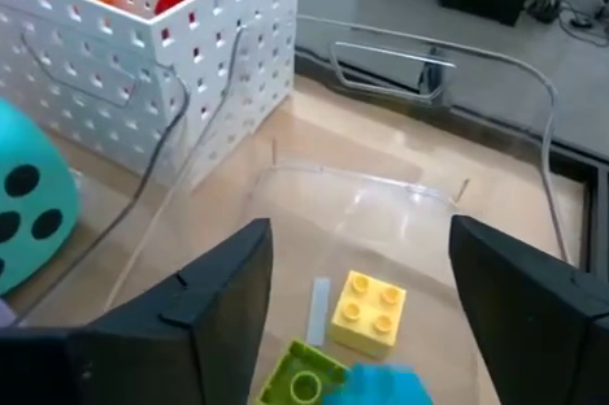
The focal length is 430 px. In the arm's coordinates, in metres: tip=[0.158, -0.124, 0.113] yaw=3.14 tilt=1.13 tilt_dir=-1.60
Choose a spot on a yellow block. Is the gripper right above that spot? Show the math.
Yellow block: pixel (365, 321)
Where the gripper would land: (337, 384)
Error right in the picture ~ 0.016 m
Error up in the picture ~ 0.033 m
Picture right, in the arm's axes = (cos(yaw), sin(yaw)) = (cos(3.14), sin(3.14)) = (-1.000, 0.002)
Picture up, in the arm's axes = (-sin(yaw), cos(yaw)) = (-0.002, -1.000)
Move = error right * picture right + error up * picture up = 0.016 * (-1.000, 0.002) + 0.033 * (-0.002, -1.000) = (-0.016, -0.033) m
New position = tip + move = (0.158, -0.124) + (-0.016, -0.033) = (0.142, -0.157) m
Length of the move = sqrt((-0.016)**2 + (-0.033)**2) = 0.037 m
Lined up (within 0.02 m)? 0.037 >= 0.02, so no
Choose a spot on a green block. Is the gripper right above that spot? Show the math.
Green block: pixel (308, 377)
Where the gripper would land: (337, 384)
Error right in the picture ~ -0.013 m
Error up in the picture ~ 0.002 m
Picture right, in the arm's axes = (cos(yaw), sin(yaw)) = (cos(3.14), sin(3.14)) = (-1.000, 0.002)
Picture up, in the arm's axes = (-sin(yaw), cos(yaw)) = (-0.002, -1.000)
Move = error right * picture right + error up * picture up = -0.013 * (-1.000, 0.002) + 0.002 * (-0.002, -1.000) = (0.013, -0.002) m
New position = tip + move = (0.158, -0.124) + (0.013, -0.002) = (0.171, -0.126) m
Length of the move = sqrt(0.013**2 + (-0.002)**2) = 0.013 m
Lined up (within 0.02 m)? 0.013 < 0.02, so yes
